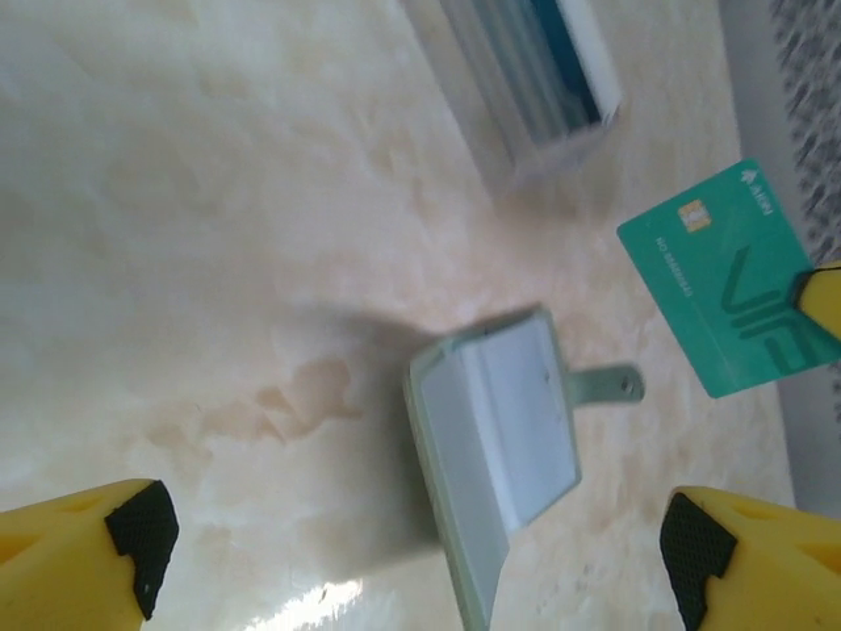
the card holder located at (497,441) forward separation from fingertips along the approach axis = 12.9 cm
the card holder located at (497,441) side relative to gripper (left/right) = right
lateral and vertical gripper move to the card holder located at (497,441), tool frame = 3.9 cm right, 9.0 cm down
